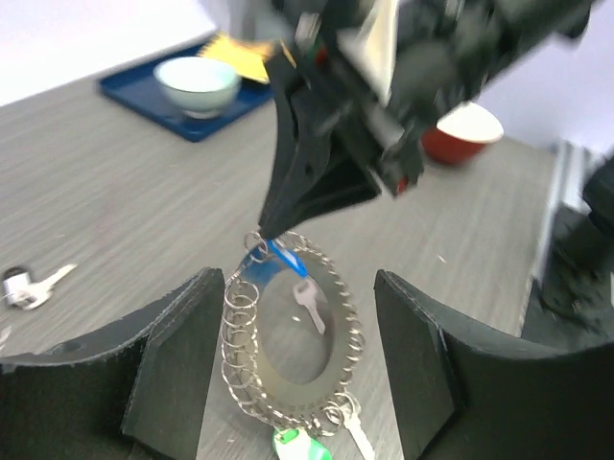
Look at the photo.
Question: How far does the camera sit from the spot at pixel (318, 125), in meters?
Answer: around 0.147 m

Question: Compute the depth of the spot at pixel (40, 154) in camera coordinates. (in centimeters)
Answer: around 45.6 cm

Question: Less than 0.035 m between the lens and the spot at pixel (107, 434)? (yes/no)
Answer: no

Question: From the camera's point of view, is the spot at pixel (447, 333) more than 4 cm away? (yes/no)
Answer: yes

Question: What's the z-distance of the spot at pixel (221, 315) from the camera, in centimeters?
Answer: around 14.6 cm

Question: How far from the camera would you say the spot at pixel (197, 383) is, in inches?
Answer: around 4.4 in

